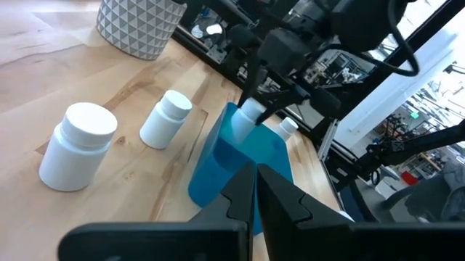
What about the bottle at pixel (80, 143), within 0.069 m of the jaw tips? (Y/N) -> N
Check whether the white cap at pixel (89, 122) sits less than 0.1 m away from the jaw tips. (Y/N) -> N
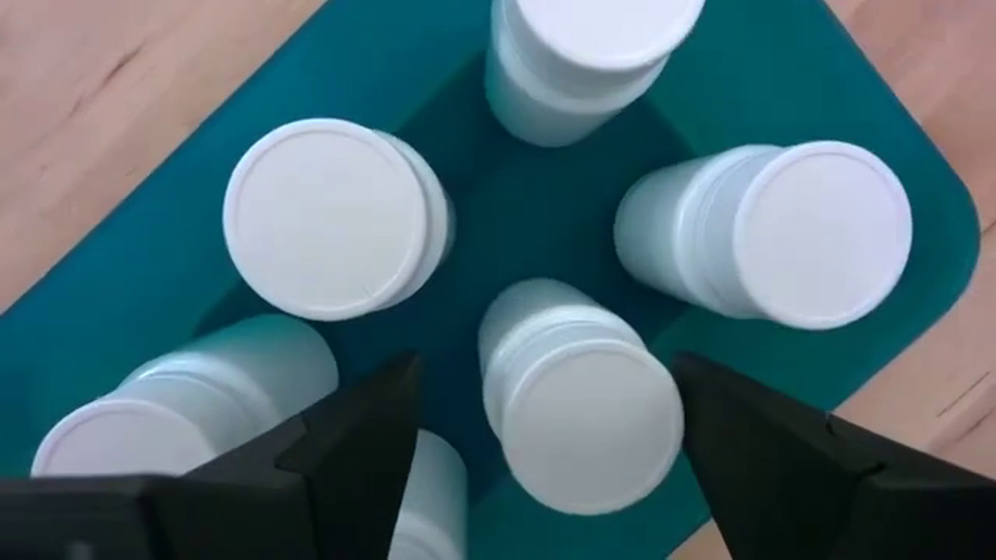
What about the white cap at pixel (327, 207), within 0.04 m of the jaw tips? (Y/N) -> N
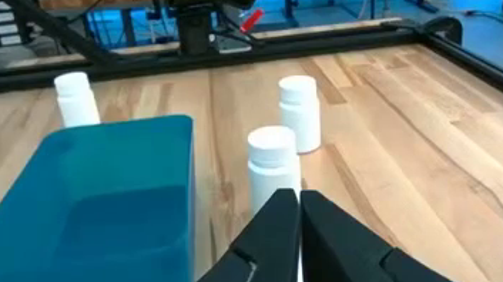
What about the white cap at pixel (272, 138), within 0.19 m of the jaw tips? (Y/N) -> N
